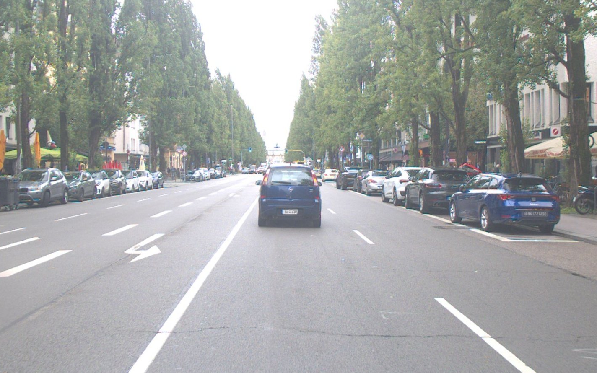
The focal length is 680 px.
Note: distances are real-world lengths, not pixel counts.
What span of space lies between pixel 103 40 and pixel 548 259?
49.3m

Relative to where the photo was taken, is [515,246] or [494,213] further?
[494,213]

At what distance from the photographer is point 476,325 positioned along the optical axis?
6.76m

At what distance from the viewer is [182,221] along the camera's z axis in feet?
64.1

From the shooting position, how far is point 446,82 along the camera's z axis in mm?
41010

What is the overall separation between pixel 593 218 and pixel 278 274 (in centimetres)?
1373

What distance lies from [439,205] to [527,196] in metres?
7.33

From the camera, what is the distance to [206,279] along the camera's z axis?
30.4 feet

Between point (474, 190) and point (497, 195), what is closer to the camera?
point (497, 195)

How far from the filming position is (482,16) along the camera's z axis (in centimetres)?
2276

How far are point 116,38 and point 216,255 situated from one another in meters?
48.5

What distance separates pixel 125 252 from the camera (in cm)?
1186

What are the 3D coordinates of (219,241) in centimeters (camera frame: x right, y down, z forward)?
(-165, 108, 1405)

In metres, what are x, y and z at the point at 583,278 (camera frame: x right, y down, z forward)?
(4.08, 1.25, 9.79)

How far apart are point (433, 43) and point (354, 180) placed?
12844 millimetres

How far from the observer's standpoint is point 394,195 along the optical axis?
2958 centimetres

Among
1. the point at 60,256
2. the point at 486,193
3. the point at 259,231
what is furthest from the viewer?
the point at 486,193

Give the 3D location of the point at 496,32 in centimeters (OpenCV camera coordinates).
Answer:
(771, -570, 2630)

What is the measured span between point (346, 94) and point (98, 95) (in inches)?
1176

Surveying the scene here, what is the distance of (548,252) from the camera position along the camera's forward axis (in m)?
13.0

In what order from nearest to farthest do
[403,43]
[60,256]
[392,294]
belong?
[392,294] → [60,256] → [403,43]

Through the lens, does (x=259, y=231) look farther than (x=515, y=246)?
Yes

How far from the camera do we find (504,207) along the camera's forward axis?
16574mm
